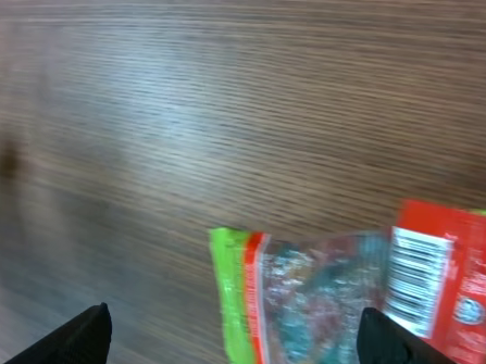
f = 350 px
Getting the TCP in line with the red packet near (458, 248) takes seven centimetres to the right and one centimetre up.
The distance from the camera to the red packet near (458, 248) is eleven centimetres.
